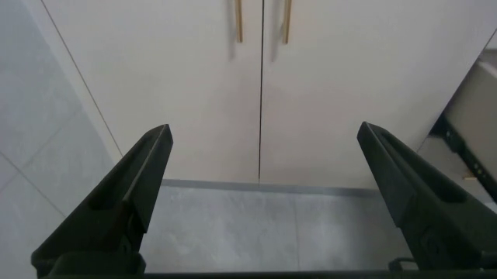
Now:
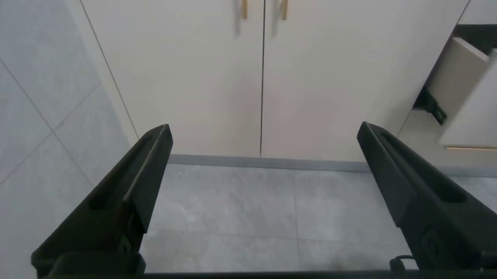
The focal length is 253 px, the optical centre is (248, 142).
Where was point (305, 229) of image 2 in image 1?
[308, 264]
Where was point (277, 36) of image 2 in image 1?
[277, 59]
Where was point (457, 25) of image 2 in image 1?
[485, 48]
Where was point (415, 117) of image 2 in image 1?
[432, 147]
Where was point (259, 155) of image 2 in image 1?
[258, 181]
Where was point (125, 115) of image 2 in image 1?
[109, 140]
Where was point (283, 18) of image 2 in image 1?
[285, 41]
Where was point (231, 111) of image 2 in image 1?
[226, 138]
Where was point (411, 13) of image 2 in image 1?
[433, 35]
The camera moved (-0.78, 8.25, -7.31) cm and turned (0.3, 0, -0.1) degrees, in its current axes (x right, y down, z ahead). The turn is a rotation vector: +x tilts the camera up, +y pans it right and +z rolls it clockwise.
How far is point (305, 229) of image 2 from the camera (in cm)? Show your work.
In image 1: (308, 264)
Lens distortion: small
Corrected for the turn = (308, 264) rotated by (-0.3, 0, 0.1) degrees = (308, 266)
Shift in y = 266 - 229 = 37 px
Pixels from centre = 266 - 142 = 124 px
Depth = (focal length · move down - pixels from centre · move ahead) / shift = (253 · 8.25 - 124 · (-7.31)) / 37 = (2087.25 - (-906.44)) / 37 = 2993.69 / 37 = 80.9 cm
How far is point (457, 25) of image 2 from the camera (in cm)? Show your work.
In image 1: (485, 48)
Lens distortion: small
Corrected for the turn = (485, 48) rotated by (-0.3, 0, 0.1) degrees = (485, 50)
Shift in x = 485 - 457 = 28 px
Pixels from centre = 485 - 248 = 237 px
Depth = (focal length · move right - pixels from centre · move ahead) / shift = (253 · (-0.78) - 237 · (-7.31)) / 28 = (-197.34 - (-1732.47)) / 28 = 1535.13 / 28 = 54.8 cm
